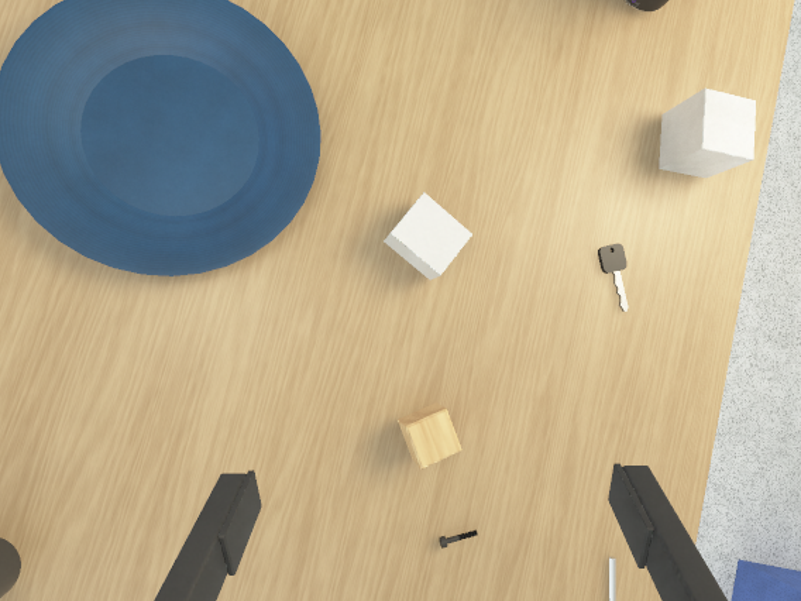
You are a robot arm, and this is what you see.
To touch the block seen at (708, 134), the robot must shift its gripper 209 mm to the right, 64 mm up and 289 mm forward.
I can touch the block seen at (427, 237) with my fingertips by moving 0 mm to the left, 4 mm up and 222 mm forward.
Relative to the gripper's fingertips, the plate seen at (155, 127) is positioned 177 mm to the left, 73 mm up and 239 mm forward.
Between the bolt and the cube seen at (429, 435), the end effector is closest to the cube.
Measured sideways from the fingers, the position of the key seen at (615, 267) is 150 mm to the right.
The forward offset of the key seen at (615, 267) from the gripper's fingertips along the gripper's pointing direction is 273 mm.
